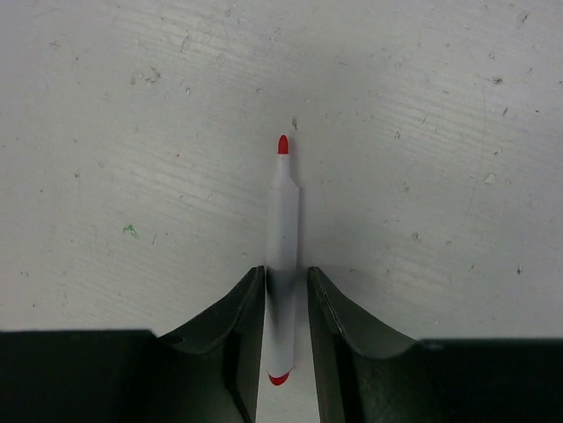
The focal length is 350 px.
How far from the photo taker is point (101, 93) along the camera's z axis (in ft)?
0.460

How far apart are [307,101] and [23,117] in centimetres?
12.3

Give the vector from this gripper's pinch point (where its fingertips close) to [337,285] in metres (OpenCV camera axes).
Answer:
(0.023, 0.012, 0.001)

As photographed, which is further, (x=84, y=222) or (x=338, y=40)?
(x=84, y=222)

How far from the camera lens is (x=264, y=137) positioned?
0.447ft

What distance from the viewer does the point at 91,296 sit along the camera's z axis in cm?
17.1

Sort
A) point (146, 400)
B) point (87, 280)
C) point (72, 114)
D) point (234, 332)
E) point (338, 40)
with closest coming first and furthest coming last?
point (146, 400), point (234, 332), point (338, 40), point (72, 114), point (87, 280)

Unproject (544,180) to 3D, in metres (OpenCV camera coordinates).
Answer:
(0.095, -0.014, 0.127)

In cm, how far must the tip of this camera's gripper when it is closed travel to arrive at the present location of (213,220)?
3.5

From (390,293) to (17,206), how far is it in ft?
0.579

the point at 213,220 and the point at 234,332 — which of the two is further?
the point at 213,220

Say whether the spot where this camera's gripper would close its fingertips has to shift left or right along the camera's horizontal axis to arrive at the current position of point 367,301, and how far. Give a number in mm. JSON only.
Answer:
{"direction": "right", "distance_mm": 36}

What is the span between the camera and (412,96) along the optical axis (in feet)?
0.409

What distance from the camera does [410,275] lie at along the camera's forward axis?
145mm

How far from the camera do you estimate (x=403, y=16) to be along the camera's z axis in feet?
0.386

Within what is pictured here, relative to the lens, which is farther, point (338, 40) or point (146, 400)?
point (338, 40)

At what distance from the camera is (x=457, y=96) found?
0.402ft

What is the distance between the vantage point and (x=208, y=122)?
13.8 cm

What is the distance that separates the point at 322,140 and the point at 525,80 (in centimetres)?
7.3

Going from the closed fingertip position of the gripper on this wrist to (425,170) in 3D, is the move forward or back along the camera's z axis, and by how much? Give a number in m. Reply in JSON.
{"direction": "back", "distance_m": 0.018}

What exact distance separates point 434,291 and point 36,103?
186 millimetres

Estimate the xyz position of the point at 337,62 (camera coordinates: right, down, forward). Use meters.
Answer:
(0.018, -0.056, 0.125)

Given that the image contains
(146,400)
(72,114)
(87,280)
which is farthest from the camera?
(87,280)

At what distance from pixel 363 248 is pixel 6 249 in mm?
173

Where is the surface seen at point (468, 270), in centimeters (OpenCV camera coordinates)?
(7.4, 2.2, 14.1)

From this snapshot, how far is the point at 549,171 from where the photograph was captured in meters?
0.126

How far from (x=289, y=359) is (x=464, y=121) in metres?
0.125
